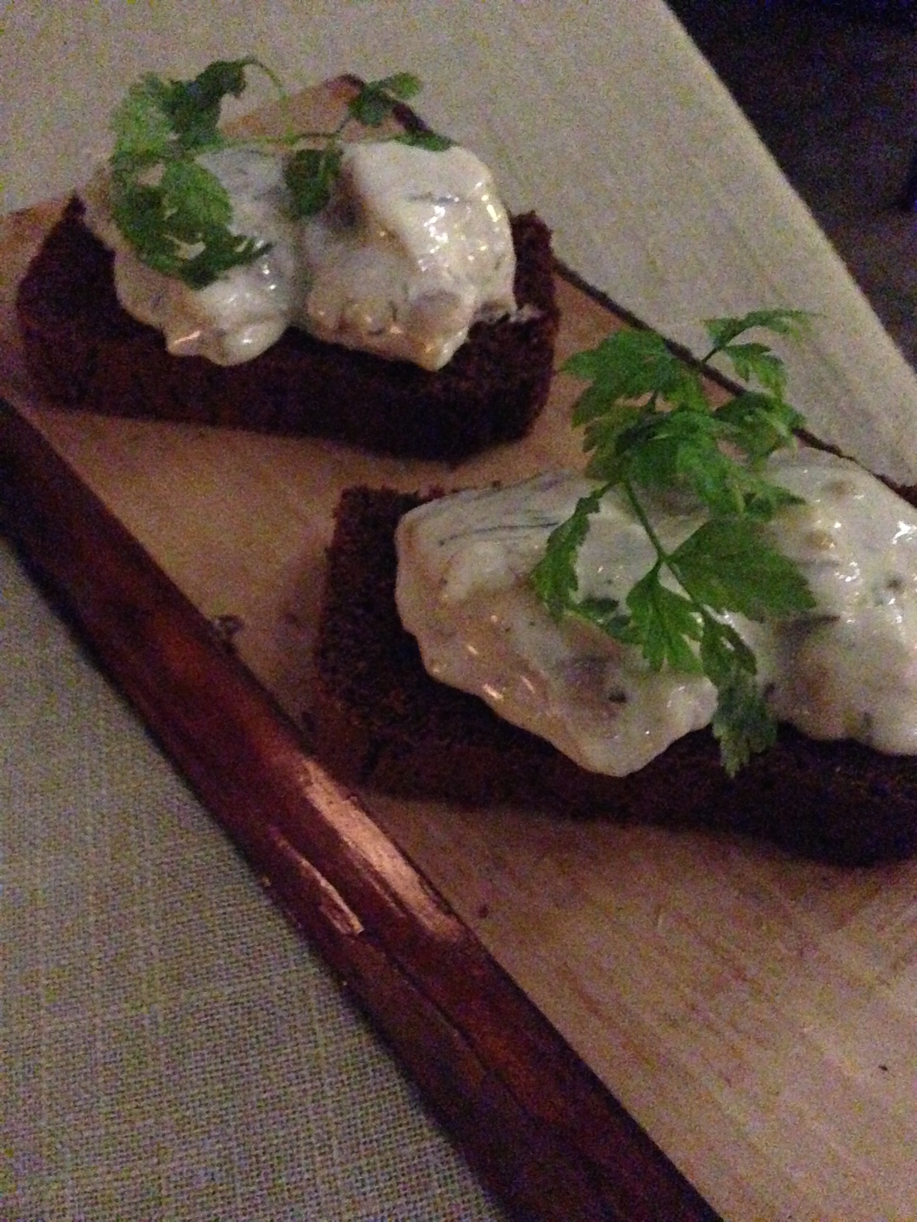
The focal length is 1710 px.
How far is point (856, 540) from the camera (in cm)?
24.8
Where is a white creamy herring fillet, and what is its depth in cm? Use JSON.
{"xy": [338, 258], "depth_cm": 28.8}
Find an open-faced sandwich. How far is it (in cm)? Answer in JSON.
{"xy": [292, 280], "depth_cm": 29.3}
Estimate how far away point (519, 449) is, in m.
0.31
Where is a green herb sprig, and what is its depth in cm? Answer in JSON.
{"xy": [718, 478], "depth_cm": 23.4}
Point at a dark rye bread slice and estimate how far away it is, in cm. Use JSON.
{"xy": [295, 364], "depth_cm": 29.6}
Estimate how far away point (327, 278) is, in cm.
28.8
